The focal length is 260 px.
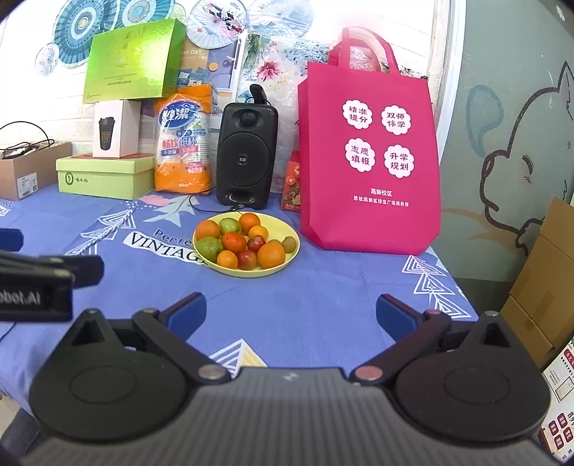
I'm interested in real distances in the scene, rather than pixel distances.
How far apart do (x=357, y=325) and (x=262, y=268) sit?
17.0cm

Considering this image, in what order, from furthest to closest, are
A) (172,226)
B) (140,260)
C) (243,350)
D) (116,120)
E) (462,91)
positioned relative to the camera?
(462,91) → (116,120) → (172,226) → (140,260) → (243,350)

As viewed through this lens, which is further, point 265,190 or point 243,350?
point 265,190

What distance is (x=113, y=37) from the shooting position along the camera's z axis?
439 millimetres

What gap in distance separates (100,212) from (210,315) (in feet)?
1.248

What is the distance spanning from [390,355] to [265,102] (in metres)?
0.641

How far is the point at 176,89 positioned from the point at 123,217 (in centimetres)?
35.6

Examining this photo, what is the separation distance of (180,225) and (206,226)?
89 millimetres

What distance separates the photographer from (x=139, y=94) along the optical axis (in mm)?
506

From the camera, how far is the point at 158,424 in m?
0.036

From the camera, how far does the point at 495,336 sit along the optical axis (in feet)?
0.212

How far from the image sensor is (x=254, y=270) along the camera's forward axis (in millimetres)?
408

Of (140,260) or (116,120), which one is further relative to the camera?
(116,120)

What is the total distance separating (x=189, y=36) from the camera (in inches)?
20.49

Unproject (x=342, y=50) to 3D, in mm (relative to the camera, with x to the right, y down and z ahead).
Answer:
(127, -428, 524)

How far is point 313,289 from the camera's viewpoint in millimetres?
382

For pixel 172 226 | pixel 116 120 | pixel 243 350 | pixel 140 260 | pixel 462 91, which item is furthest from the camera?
pixel 462 91

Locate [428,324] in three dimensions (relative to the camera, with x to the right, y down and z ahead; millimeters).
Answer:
(46, 31, 76)

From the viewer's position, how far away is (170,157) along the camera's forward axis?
57.6 centimetres

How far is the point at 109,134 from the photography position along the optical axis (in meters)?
0.523

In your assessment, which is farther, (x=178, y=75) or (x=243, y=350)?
(x=178, y=75)

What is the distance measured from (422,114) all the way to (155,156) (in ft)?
2.097

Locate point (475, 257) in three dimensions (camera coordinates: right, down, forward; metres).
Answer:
(0.678, 0.101, 0.797)
